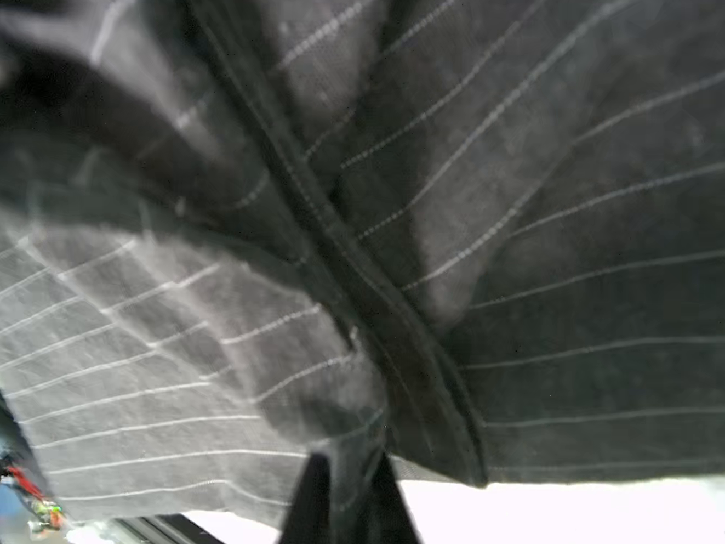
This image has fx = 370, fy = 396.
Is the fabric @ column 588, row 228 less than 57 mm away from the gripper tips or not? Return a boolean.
false
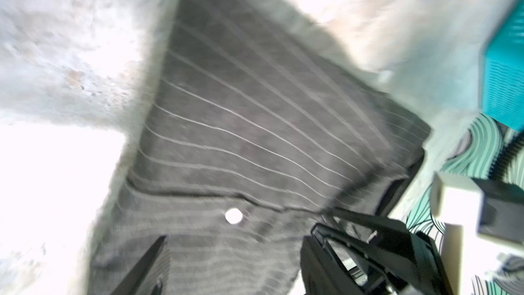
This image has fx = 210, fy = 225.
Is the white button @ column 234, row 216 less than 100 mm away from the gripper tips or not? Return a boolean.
true
